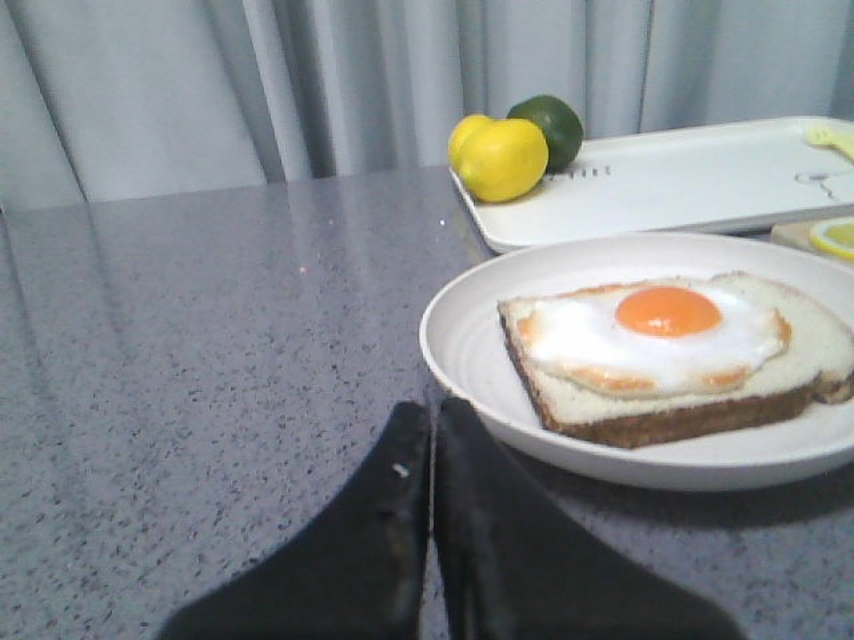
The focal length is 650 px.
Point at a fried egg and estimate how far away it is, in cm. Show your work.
Location: (635, 340)
Edges: (524, 347), (791, 330)
Size in pixels = √((791 - 524)² + (347 - 330)²) = 268 px
Actual size ≈ 10.7 cm
Depth = focal length · actual size / size in pixels = 650 · 10.7 / 268 = 26.0 cm
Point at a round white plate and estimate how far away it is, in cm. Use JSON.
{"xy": [461, 336], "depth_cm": 31.5}
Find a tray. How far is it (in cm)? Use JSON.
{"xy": [742, 176], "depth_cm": 53.7}
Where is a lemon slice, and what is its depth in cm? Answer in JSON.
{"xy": [831, 234], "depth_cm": 35.8}
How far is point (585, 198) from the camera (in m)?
0.528
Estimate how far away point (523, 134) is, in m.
0.521
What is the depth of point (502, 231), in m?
0.477
